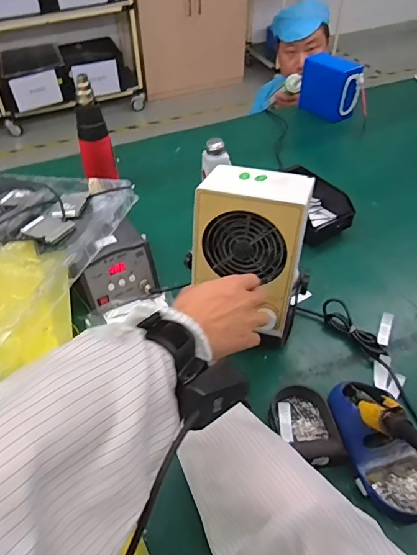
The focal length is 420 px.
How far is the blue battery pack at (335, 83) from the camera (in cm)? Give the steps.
Endpoints: (329, 53), (329, 122)
Physical span ≈ 18.9 cm
Apparent span = 122 − 53 = 69 px
Distance = focal length × physical span ÷ apparent span = 420 × 18.9 ÷ 69 = 115.0 cm
